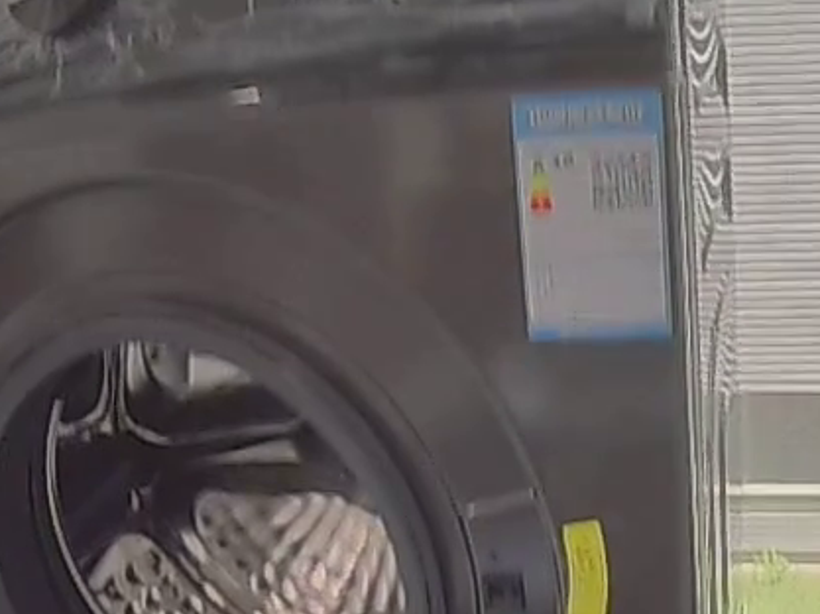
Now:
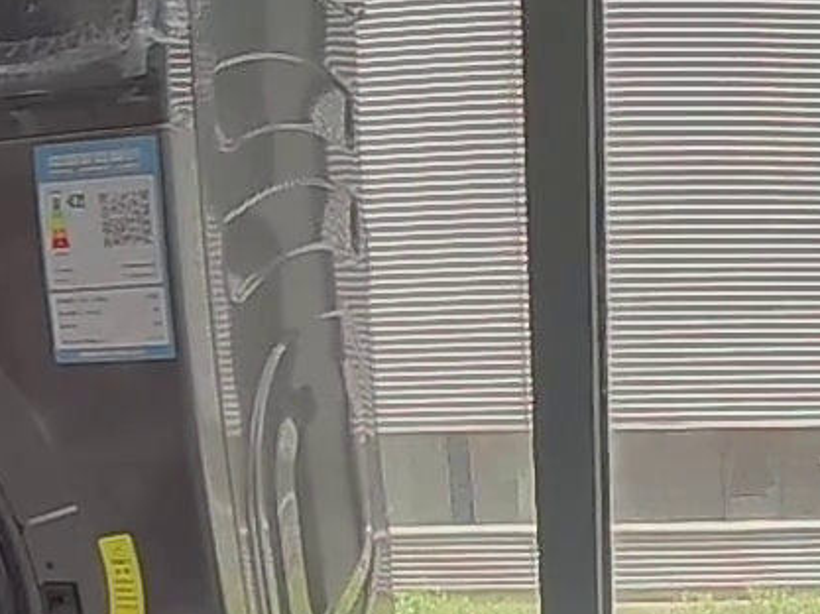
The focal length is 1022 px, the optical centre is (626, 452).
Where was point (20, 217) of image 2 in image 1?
[492, 177]
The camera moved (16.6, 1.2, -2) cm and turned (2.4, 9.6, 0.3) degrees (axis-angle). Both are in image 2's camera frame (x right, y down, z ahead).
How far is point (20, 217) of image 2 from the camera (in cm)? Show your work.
Same point in image 1: (492, 177)
Lens distortion: too large to triangulate
Estimated depth: about 45.6 cm
